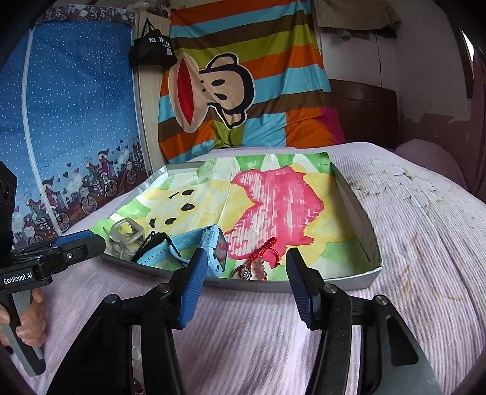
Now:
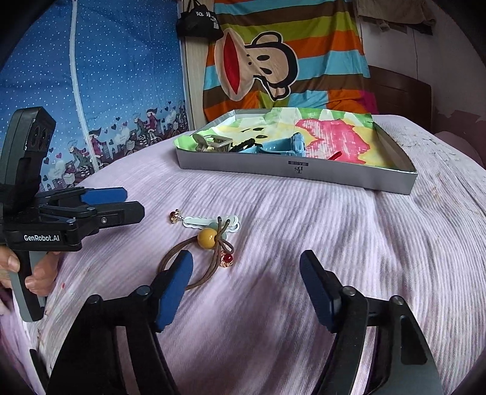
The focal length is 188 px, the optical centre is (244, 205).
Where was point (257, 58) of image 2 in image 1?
[212, 83]
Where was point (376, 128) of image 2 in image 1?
[334, 173]
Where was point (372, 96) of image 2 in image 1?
[334, 111]
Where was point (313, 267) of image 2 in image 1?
on the gripper
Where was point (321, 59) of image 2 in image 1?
[278, 78]
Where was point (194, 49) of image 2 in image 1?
[148, 78]
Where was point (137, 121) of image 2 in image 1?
[89, 166]
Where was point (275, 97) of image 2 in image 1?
[231, 125]
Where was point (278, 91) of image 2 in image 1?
[233, 118]
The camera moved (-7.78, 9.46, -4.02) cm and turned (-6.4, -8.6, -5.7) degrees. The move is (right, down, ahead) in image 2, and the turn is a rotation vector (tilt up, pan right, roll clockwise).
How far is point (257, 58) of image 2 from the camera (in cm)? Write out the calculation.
In image 1: (212, 83)
Lens distortion: too large to triangulate
Estimated depth ≈ 114.0 cm
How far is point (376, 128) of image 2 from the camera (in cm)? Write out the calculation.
In image 1: (334, 173)
Lens distortion: too large to triangulate
Estimated depth ≈ 30.5 cm
